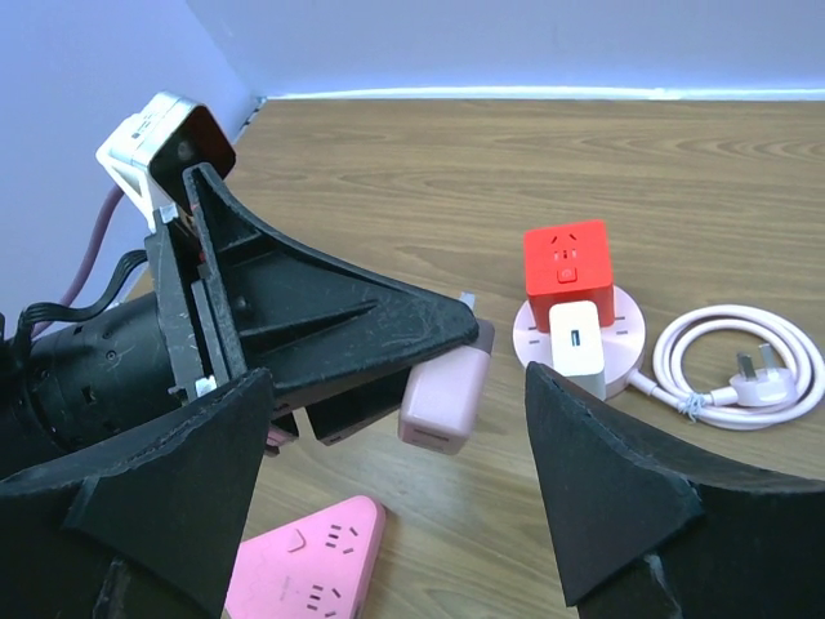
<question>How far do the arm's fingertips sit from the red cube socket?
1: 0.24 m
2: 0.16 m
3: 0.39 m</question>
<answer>1</answer>
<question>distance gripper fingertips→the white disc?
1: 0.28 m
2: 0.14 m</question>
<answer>1</answer>
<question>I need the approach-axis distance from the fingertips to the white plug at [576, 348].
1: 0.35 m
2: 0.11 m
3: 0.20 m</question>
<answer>2</answer>
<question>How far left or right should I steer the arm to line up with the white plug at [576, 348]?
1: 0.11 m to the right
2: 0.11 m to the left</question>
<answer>1</answer>
